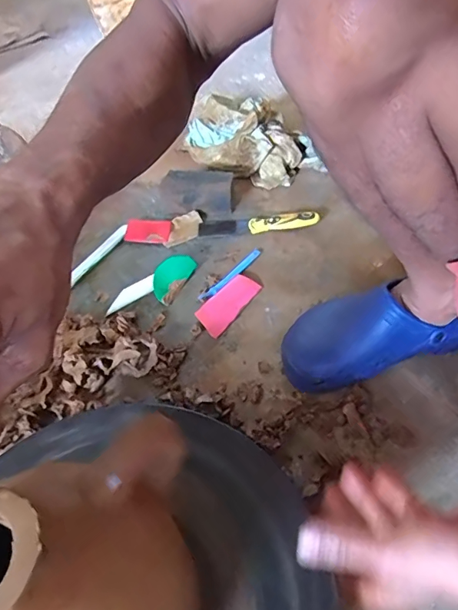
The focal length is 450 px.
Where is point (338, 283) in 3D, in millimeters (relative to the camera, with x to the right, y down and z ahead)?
(156, -30, 641)

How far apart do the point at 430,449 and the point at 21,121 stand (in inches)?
42.44

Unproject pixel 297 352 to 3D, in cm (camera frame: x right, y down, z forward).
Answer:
(8.2, 5.7, 54.6)

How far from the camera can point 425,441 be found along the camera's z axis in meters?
0.493

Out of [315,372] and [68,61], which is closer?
[315,372]

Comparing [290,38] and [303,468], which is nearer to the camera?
[290,38]

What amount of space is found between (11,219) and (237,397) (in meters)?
0.380

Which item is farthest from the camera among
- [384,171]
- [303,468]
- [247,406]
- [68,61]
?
[68,61]

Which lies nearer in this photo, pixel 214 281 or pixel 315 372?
pixel 315 372

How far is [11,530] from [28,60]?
1404 millimetres

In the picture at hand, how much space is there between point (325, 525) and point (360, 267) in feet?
1.357

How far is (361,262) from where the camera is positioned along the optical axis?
664 mm

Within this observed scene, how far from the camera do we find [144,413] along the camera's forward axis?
0.446m

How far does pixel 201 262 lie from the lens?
693mm

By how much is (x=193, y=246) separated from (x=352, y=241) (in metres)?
0.248

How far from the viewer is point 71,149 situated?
249 mm

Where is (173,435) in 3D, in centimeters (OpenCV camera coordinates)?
(-3.4, 8.0, 27.5)

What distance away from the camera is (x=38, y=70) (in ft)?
3.957

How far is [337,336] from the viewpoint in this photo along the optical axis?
21.21 inches

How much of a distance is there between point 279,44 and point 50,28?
1.560m

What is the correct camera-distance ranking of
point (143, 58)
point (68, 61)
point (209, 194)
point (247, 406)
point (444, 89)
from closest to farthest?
1. point (444, 89)
2. point (143, 58)
3. point (247, 406)
4. point (209, 194)
5. point (68, 61)

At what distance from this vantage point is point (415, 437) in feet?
1.630

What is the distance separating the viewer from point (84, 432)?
1.404 feet
